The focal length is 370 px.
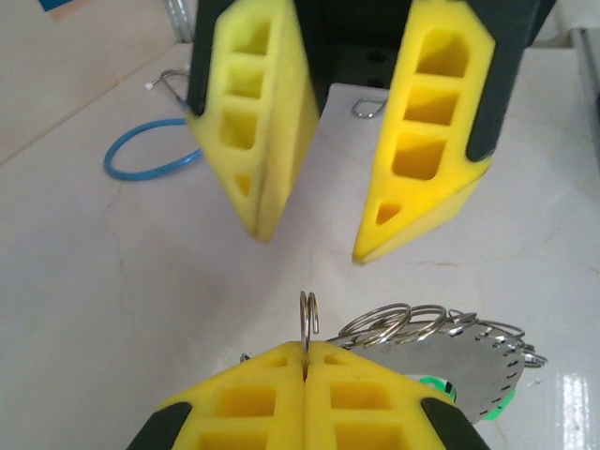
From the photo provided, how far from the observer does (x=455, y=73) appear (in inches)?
3.38

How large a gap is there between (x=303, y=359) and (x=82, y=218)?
1.305 feet

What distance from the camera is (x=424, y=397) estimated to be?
0.065 metres

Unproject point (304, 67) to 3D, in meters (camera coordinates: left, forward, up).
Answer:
(-0.001, 0.112, 0.048)

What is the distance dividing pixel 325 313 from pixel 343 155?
19.9cm

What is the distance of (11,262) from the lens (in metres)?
0.364

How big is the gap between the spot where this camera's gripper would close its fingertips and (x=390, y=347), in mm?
39

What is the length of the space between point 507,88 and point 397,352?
0.277 feet

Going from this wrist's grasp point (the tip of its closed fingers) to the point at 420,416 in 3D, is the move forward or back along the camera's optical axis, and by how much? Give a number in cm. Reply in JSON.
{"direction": "back", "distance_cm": 3.4}

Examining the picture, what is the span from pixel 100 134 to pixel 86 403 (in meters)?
0.397

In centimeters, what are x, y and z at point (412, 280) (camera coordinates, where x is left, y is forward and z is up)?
(-8.7, 28.5, -4.4)

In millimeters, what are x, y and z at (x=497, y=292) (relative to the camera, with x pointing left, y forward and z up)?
(-144, 268, -50)

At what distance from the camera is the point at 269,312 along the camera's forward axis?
0.932 ft

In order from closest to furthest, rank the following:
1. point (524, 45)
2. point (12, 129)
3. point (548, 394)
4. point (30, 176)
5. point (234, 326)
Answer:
point (524, 45) → point (548, 394) → point (234, 326) → point (30, 176) → point (12, 129)

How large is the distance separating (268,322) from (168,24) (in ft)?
2.454

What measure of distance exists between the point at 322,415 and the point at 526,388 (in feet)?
0.720

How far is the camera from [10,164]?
19.70 inches

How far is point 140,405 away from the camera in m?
0.247

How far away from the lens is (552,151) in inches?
14.48

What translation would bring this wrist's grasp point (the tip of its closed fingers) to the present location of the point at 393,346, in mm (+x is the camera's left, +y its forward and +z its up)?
(-29, 26, -5)

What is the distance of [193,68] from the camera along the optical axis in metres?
0.096

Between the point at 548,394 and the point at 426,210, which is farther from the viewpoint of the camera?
the point at 548,394

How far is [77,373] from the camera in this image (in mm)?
270

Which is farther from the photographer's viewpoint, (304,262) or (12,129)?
(12,129)

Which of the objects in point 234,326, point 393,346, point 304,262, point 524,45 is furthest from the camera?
point 304,262

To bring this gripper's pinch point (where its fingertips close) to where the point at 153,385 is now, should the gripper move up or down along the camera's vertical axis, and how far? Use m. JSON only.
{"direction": "down", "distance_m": 0.078}

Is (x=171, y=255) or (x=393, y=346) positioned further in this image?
(x=171, y=255)
